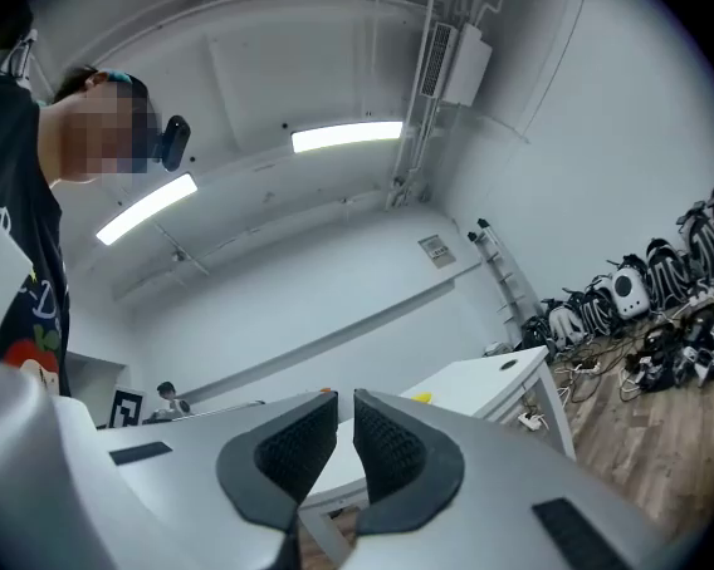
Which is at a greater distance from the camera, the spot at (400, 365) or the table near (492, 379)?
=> the spot at (400, 365)
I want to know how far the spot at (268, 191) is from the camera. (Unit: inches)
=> 87.0 inches
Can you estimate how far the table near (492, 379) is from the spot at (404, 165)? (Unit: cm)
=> 325.7 centimetres
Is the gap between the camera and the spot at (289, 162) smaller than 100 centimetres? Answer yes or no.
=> no
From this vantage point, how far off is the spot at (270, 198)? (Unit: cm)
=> 231.5 centimetres
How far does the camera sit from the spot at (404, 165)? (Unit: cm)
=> 281.8 centimetres
